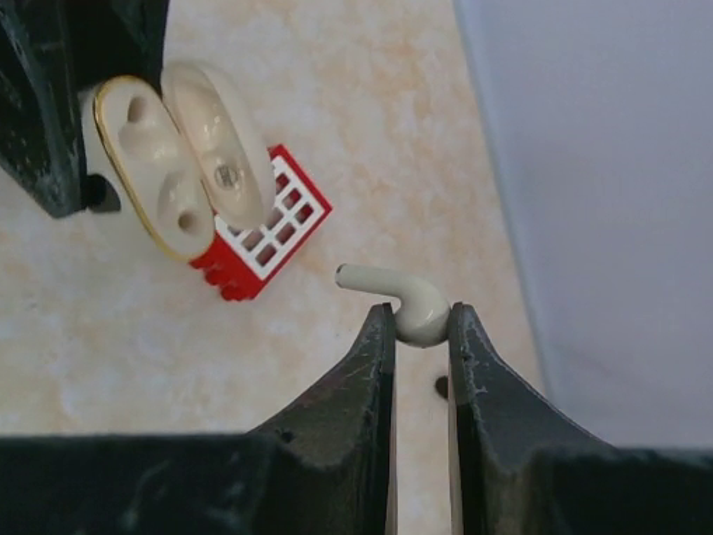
**Edge to edge, how wide is the lid at pixel (202, 97)? Answer in millimetres.**
19 mm.

**Estimate the physical length of the lid at pixel (202, 97) from the picture. Answer in millimetres.**
50 mm.

